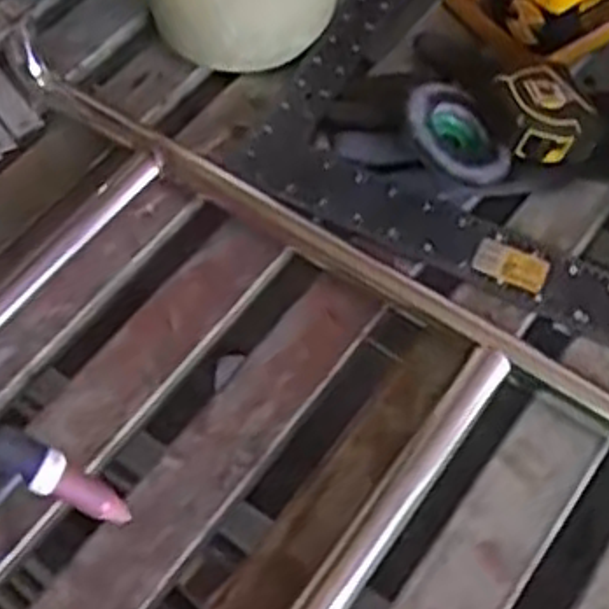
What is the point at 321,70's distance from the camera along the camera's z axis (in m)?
0.732

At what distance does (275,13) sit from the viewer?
68.9 cm

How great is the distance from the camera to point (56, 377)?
2.040 feet

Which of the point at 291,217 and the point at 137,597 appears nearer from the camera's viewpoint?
the point at 137,597

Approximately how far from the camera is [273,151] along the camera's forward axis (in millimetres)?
695

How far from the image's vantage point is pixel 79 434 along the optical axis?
58.0cm

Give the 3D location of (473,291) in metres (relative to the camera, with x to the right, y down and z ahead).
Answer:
(0.108, -0.009, 0.646)

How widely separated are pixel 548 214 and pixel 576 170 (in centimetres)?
4.2

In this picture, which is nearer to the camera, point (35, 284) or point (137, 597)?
point (137, 597)

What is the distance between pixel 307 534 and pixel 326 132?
0.291m

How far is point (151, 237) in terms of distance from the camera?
0.670 meters

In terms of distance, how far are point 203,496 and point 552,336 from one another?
238mm

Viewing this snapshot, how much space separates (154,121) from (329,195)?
148 mm

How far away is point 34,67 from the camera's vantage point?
67.3cm

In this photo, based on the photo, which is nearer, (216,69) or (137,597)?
(137,597)

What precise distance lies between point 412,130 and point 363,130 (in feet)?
0.170

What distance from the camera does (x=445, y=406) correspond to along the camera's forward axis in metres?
0.579

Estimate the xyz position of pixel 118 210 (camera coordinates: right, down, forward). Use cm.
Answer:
(-12.6, -6.3, 66.0)

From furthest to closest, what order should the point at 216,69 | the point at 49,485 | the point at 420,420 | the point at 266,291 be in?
1. the point at 216,69
2. the point at 266,291
3. the point at 420,420
4. the point at 49,485

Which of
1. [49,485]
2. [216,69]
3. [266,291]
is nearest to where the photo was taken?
[49,485]

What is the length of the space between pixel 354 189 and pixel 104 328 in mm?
195

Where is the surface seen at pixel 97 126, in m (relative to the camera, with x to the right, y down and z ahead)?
(-0.150, -0.128, 0.702)

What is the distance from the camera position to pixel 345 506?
57.8 centimetres
